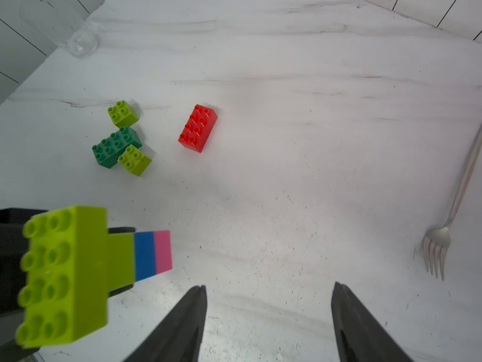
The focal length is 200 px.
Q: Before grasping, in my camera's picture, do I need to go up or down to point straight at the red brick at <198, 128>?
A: Up
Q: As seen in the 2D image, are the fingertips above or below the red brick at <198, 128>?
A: Below
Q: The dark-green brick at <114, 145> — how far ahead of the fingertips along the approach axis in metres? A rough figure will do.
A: 0.24 m
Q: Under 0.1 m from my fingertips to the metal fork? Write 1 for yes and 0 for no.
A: 0
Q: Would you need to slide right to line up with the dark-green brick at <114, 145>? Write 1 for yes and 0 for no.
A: 0
